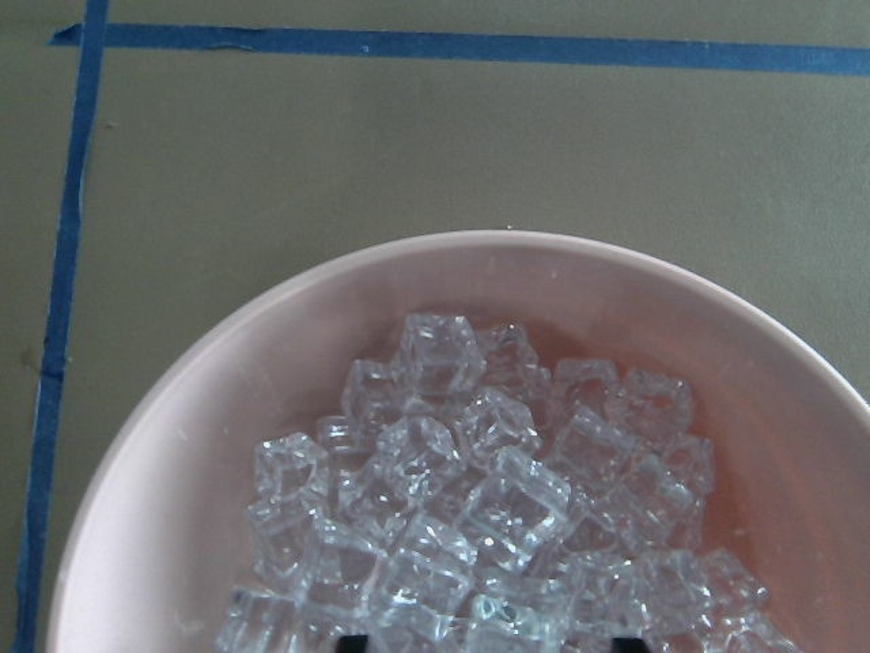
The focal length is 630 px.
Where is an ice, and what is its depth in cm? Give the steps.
Position in the image: (494, 422)
Endpoints: (460, 436), (530, 414)
Apparent span = sqrt((530 - 460)^2 + (436 - 414)^2) = 73 px
Physical span: about 2.2 cm
Depth = focal length * physical span / apparent span = 630 * 2.2 / 73 = 19.0 cm
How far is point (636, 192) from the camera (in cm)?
23.6
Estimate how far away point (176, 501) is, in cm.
17.9
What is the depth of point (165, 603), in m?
0.183
